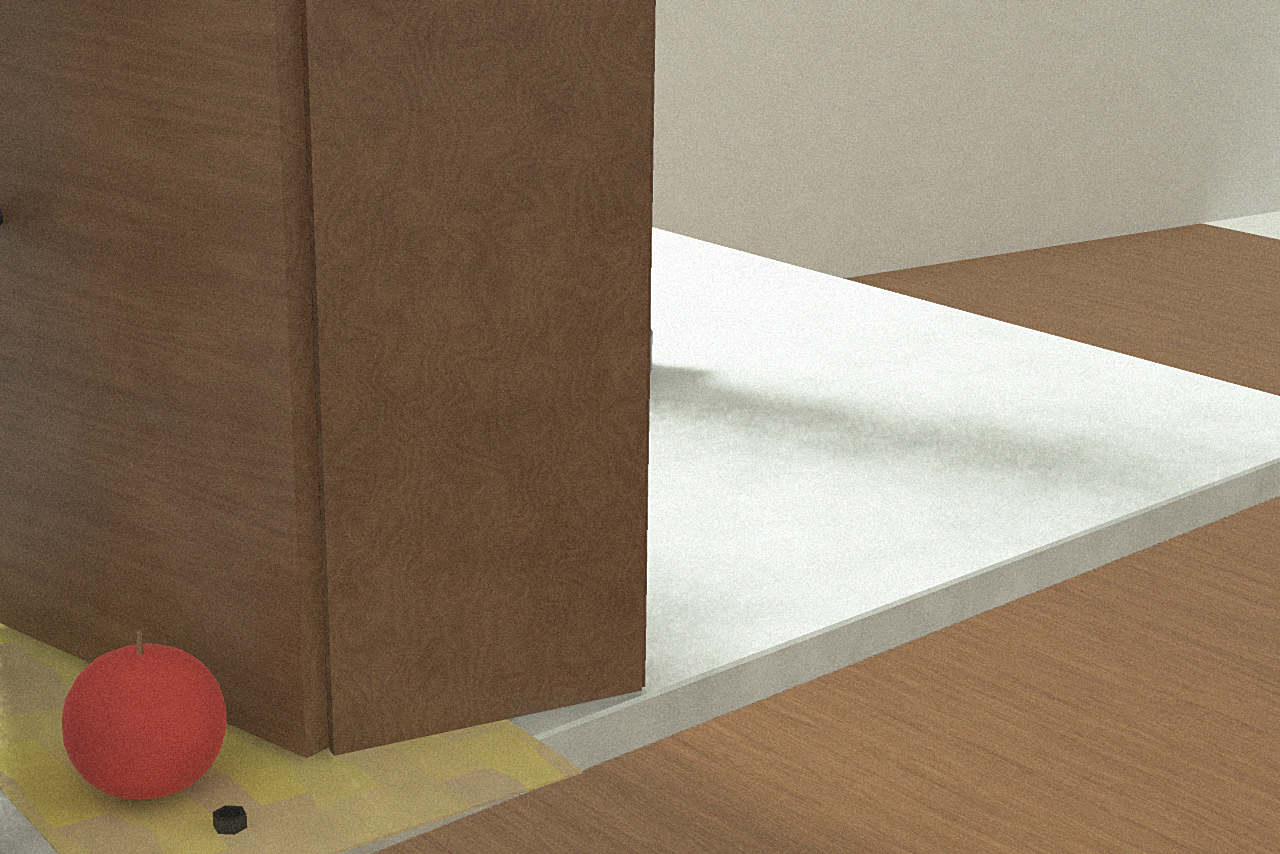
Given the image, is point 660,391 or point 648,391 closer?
point 648,391

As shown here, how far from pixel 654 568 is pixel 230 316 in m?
0.352

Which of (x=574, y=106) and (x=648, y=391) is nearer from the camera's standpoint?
(x=574, y=106)

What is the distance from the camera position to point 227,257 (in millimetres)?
894

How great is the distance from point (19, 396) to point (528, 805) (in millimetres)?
1701

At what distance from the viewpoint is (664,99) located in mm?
4774

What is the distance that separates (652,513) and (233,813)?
1.384 feet

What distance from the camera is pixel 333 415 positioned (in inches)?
35.55

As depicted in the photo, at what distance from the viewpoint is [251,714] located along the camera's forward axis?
0.962 metres

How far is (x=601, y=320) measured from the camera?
0.950m

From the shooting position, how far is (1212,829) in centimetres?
260.4

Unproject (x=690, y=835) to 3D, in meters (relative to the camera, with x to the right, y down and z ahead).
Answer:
(0.062, 0.503, 2.572)

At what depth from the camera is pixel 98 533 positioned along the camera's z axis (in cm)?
100.5

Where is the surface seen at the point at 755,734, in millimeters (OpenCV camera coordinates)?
(157, 417, 2834)

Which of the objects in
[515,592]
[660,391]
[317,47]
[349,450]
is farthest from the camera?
[660,391]

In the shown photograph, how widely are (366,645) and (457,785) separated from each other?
76 mm

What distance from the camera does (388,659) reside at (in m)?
0.951
